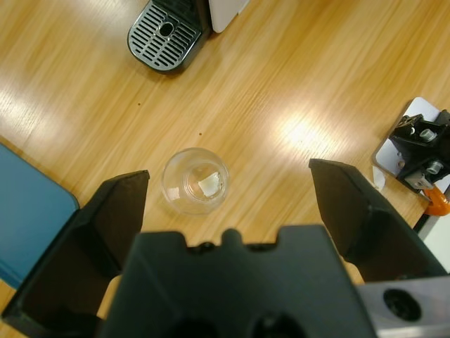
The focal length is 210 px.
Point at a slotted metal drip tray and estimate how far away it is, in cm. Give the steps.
Pixel: (162, 40)
Edges: (135, 23), (185, 55)
Apparent size = √((185 − 135)² + (55 − 23)²) = 59 px
Real size ≈ 8.0 cm
Distance from the camera = focal length × real size ÷ apparent size = 210 × 8.0 ÷ 59 = 28.5 cm
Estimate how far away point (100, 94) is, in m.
0.300
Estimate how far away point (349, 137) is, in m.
0.292
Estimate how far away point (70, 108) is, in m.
0.301
